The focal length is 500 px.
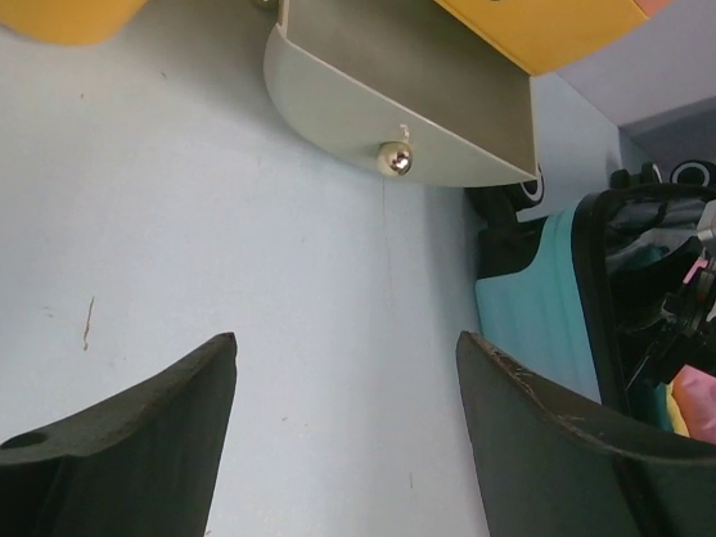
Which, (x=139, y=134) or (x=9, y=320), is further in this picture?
(x=139, y=134)

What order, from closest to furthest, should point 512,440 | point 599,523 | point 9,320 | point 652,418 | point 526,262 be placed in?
1. point 599,523
2. point 512,440
3. point 9,320
4. point 526,262
5. point 652,418

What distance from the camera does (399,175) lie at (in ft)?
1.020

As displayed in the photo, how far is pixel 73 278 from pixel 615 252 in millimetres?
488

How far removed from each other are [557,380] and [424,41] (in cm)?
26.7

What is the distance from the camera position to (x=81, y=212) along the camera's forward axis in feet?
0.795

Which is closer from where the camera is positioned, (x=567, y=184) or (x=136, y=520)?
(x=136, y=520)

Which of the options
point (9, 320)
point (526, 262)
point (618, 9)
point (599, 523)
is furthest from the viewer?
point (526, 262)

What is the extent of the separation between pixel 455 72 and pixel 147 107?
8.54 inches

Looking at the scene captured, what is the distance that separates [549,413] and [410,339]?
0.963 feet

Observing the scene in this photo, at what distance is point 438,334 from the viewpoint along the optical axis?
39.9 cm

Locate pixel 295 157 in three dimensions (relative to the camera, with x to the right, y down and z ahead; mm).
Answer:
(-42, -74, 335)

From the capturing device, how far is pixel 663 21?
54.4cm

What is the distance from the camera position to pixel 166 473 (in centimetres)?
9.1

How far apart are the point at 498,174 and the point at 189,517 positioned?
0.297 meters

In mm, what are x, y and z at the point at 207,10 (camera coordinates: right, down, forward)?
(-93, -160, 310)

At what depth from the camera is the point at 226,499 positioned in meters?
0.265

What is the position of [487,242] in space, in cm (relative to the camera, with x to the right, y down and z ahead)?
(11.1, -2.3, 43.1)

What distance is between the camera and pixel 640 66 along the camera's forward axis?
611mm

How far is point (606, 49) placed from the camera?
23.11 inches

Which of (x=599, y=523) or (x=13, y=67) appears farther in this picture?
(x=13, y=67)

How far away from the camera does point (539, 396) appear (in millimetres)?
94

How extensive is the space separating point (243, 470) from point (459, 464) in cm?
18.8
